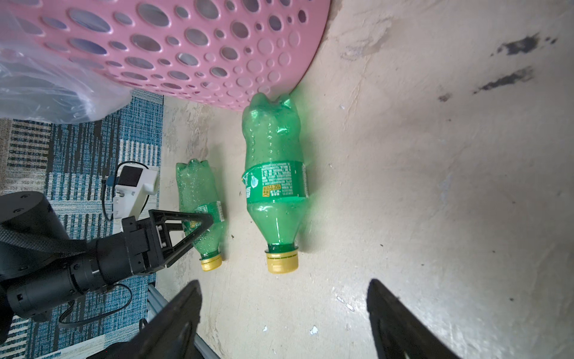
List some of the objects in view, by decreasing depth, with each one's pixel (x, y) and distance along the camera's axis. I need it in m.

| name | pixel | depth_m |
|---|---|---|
| blue patterned rug | [68, 164] | 0.547 |
| green plastic bottle | [195, 181] | 0.319 |
| green plastic bottle | [274, 178] | 0.177 |
| pink plastic basket | [221, 53] | 0.164 |

